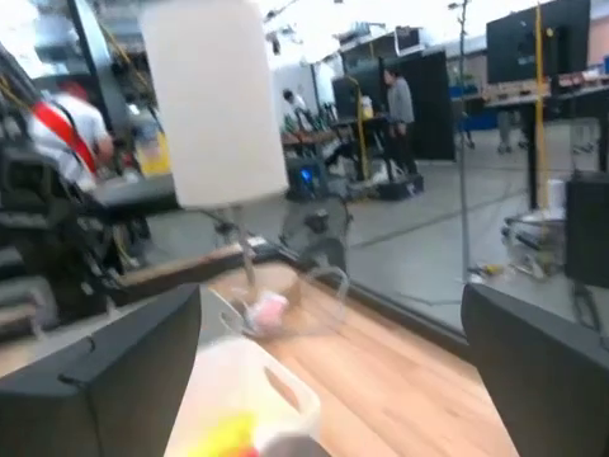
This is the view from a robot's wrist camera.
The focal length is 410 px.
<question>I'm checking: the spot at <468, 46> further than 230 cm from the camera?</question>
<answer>yes</answer>
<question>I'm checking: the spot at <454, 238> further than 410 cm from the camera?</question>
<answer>no</answer>
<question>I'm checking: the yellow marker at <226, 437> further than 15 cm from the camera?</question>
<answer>yes</answer>
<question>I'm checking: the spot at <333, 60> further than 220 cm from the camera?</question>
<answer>yes</answer>
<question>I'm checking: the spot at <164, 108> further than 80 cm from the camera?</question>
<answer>no</answer>
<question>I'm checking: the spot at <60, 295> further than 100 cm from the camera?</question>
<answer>no</answer>
